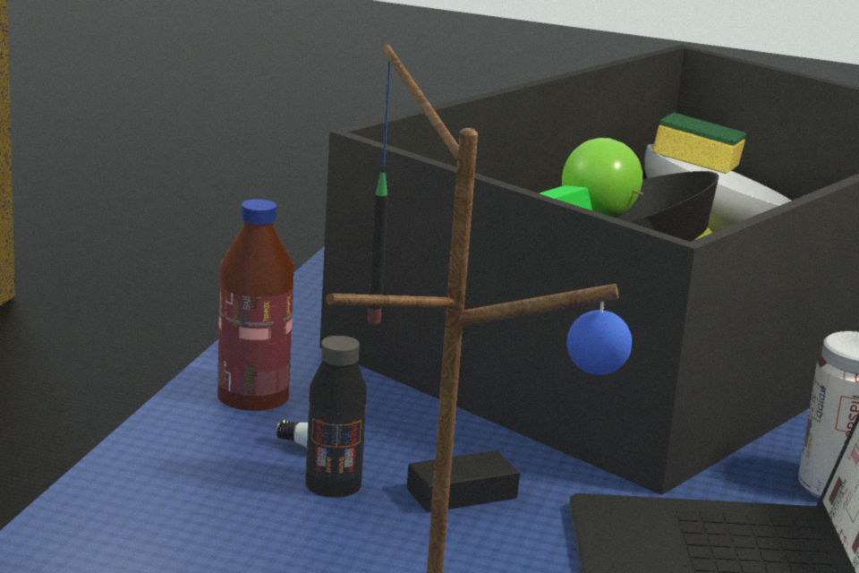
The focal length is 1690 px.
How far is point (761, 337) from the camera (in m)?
1.47
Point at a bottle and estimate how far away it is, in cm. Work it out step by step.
Location: (336, 421)
Edge pixels: (332, 497), (340, 336)
Apparent size = √((340 - 332)² + (497 - 336)²) = 161 px
Physical size ≈ 13.3 cm
Depth = focal length × physical size / apparent size = 1690 × 13.3 / 161 = 139.6 cm
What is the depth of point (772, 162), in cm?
194.2
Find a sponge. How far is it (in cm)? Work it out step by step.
Location: (699, 142)
Edge pixels: (657, 131), (740, 154)
Apparent size = √((740 - 657)² + (154 - 131)²) = 86 px
Physical size ≈ 9.2 cm
Depth = focal length × physical size / apparent size = 1690 × 9.2 / 86 = 180.8 cm
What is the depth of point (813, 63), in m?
5.93
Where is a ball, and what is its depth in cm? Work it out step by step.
Location: (599, 342)
Edge pixels: (567, 342), (631, 342)
Apparent size = 631 - 567 = 64 px
Physical size ≈ 3.8 cm
Depth = focal length × physical size / apparent size = 1690 × 3.8 / 64 = 100.3 cm
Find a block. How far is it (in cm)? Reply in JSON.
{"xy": [466, 480], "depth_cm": 136.0}
